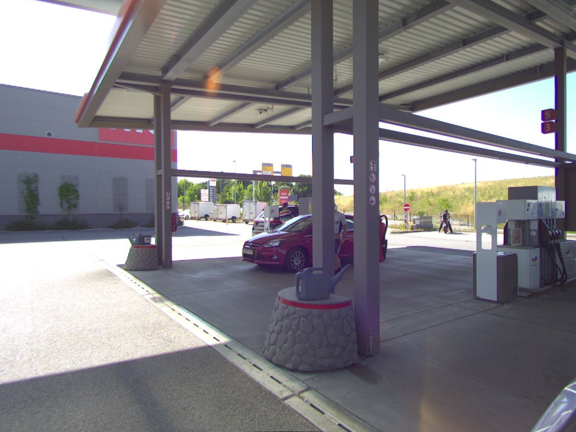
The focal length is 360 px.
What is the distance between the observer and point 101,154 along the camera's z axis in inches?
1037

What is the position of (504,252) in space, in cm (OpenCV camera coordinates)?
(364, 58, 598)

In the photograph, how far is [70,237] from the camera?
19713 millimetres

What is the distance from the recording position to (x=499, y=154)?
269 inches

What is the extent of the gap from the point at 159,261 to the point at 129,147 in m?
20.5

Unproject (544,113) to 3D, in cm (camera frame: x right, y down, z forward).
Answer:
(671, -258, 928)

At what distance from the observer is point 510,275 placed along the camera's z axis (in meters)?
5.97

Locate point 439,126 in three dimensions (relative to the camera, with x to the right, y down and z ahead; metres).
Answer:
(1.89, -1.07, 4.43)

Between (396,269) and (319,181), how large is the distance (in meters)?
6.12

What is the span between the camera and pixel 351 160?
15.0 meters

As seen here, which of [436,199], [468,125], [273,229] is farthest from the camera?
[436,199]

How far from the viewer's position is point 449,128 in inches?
179

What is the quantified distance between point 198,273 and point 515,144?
6.95m

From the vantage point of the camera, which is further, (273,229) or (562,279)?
(273,229)

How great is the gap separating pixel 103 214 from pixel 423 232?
915 inches

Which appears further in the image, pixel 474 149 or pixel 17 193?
pixel 17 193

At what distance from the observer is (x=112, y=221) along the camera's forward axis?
2675 centimetres

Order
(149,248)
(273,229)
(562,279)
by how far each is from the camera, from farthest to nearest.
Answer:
(273,229), (149,248), (562,279)

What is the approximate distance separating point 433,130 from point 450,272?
5639 mm

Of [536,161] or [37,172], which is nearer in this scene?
[536,161]

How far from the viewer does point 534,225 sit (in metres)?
6.79

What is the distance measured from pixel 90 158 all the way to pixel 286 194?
1864 centimetres

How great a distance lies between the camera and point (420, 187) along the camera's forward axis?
65430mm
